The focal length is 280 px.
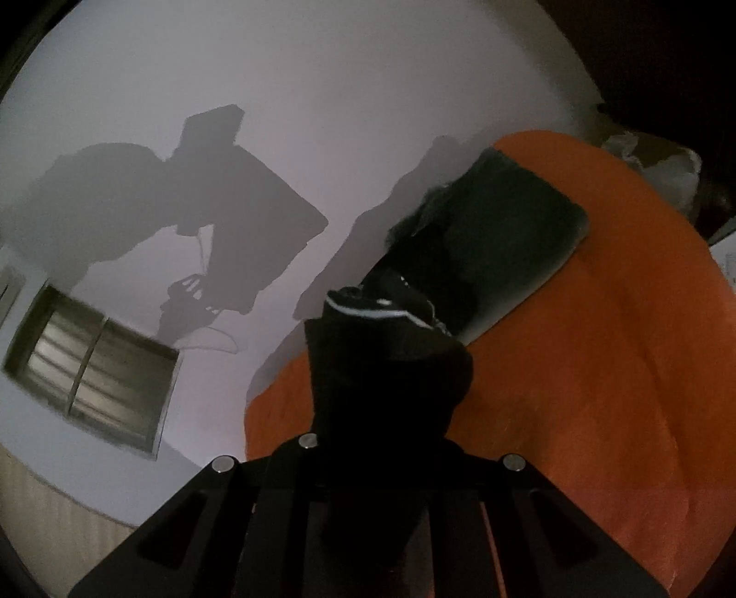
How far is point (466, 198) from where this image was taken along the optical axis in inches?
17.89

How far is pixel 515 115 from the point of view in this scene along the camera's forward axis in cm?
55.3

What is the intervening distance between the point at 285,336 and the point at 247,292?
263 mm

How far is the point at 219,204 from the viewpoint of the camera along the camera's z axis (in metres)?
0.672

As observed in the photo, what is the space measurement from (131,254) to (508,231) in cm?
108.8

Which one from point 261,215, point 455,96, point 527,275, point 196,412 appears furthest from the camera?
point 196,412

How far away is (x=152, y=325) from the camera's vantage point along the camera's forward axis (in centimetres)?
96.3

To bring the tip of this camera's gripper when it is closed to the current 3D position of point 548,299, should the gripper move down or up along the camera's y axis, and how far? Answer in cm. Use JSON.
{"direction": "up", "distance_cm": 5.1}

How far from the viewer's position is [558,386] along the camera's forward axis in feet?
0.911

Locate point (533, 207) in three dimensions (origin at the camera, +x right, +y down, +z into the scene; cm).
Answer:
(24.8, -15.1, 34.3)

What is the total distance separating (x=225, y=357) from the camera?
116.7 centimetres

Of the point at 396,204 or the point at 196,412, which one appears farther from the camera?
the point at 196,412

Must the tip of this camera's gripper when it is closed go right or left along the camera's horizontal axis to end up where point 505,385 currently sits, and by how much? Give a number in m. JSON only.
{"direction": "right", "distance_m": 0.191}

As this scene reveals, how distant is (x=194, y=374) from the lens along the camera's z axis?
3.642ft

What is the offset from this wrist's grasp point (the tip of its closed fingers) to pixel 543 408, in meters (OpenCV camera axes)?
(0.219, 0.086, 0.154)

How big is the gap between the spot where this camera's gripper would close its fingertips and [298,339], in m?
1.023

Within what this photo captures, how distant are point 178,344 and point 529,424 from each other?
1.307 m

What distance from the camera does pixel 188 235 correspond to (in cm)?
71.7

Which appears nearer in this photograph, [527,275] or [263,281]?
[527,275]

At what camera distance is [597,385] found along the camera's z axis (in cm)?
23.4

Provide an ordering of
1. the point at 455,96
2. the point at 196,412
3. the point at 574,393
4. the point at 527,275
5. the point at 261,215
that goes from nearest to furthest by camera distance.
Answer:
the point at 574,393, the point at 527,275, the point at 455,96, the point at 261,215, the point at 196,412

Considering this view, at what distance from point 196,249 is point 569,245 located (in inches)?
36.82

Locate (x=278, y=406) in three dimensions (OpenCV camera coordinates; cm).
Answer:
(-31.5, 34.9, 94.8)

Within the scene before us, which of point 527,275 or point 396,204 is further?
point 396,204

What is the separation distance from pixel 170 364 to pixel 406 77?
55.03 inches

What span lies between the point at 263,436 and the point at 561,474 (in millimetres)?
1014

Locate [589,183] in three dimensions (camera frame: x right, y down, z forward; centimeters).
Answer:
(37.0, -20.9, 31.8)
